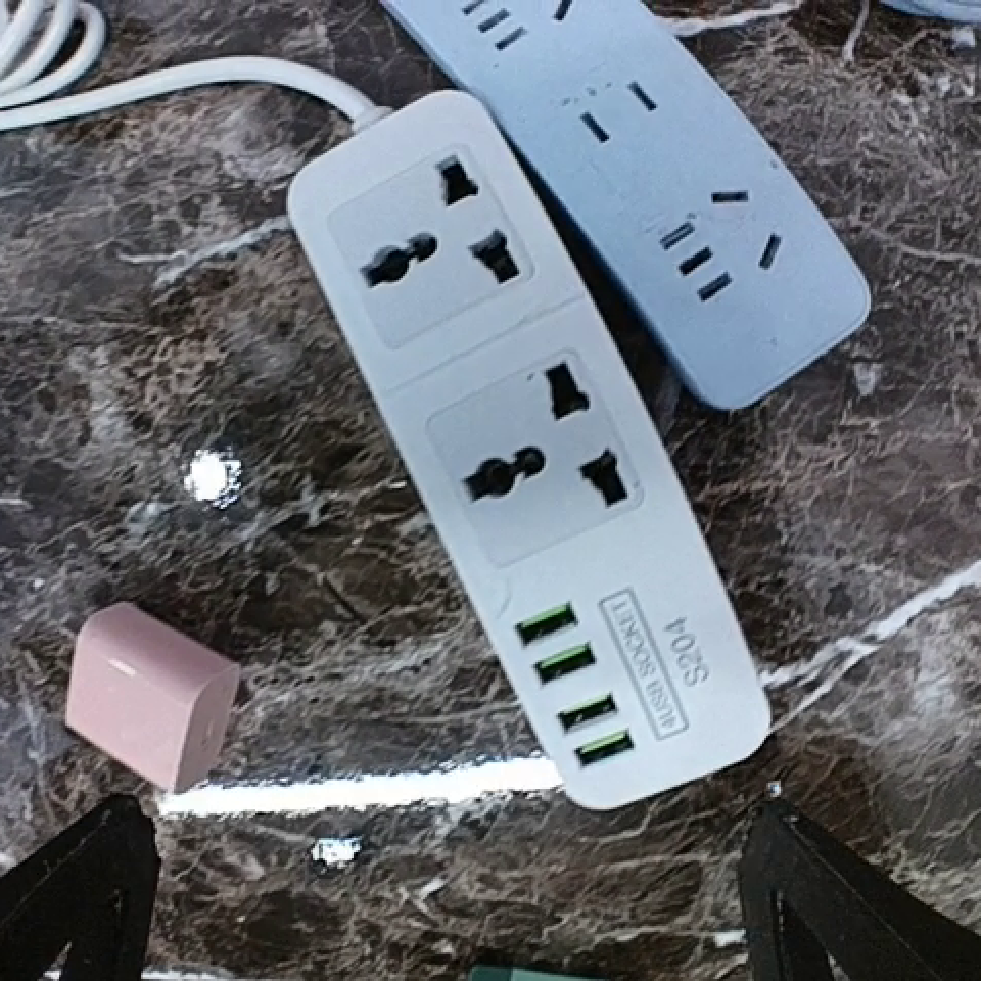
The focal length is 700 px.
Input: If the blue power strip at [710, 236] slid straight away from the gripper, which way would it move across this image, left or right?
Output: Right
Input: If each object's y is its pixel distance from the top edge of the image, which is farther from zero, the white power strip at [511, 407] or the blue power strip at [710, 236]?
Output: The white power strip
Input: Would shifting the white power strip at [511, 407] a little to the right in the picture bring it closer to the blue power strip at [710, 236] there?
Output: Yes
